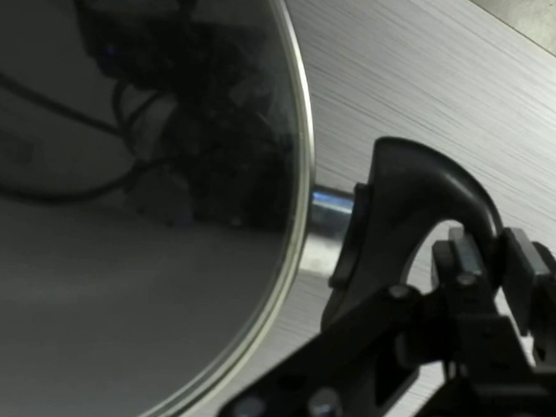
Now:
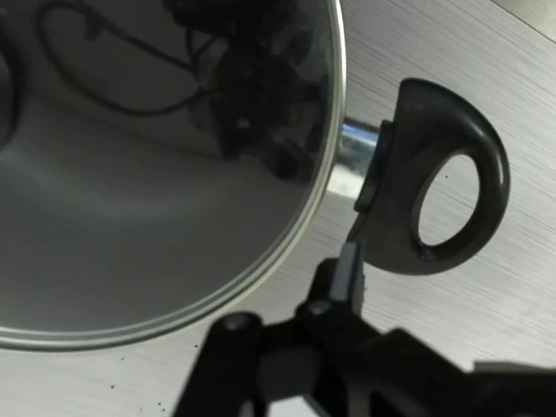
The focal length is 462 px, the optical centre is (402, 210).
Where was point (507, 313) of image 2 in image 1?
hidden
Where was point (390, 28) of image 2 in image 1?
[379, 42]
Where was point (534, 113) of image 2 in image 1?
[535, 131]
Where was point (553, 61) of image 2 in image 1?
[554, 76]
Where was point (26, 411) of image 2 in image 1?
out of view
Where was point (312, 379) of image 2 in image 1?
on the gripper
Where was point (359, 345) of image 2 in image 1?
on the gripper
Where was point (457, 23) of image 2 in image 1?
[452, 36]
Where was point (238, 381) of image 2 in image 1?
on the gripper
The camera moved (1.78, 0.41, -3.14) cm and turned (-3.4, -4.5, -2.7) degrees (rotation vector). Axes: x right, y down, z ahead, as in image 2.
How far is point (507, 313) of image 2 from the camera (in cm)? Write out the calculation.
Match in image 1: hidden, so can't triangulate
Depth ≈ 35.3 cm
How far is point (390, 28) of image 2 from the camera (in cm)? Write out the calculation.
Match in image 1: (379, 42)
Lens distortion: small
With the camera's turn undone = (379, 42) rotated by (3.4, 4.5, 2.7) degrees = (424, 10)
Shift in x = 424 − 390 = 34 px
Pixels from centre = 424 − 402 = 22 px
Depth = (focal length × move right − pixels from centre × move ahead) / shift = (462 × 1.78 − 22 × (-3.14)) / 34 = (822.36 − (-69.08)) / 34 = 891.44 / 34 = 26.2 cm
